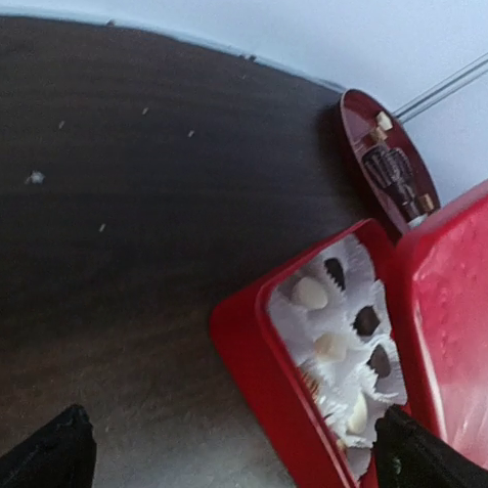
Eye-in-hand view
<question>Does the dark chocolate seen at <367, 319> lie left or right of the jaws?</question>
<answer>Right</answer>
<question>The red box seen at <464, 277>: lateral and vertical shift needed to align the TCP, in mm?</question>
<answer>Right: 89 mm; up: 31 mm</answer>
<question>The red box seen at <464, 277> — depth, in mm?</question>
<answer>113 mm</answer>
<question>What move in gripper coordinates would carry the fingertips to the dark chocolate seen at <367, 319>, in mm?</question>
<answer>Right: 124 mm; down: 95 mm; forward: 188 mm</answer>
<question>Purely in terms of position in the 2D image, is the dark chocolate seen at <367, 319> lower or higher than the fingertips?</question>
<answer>Higher</answer>
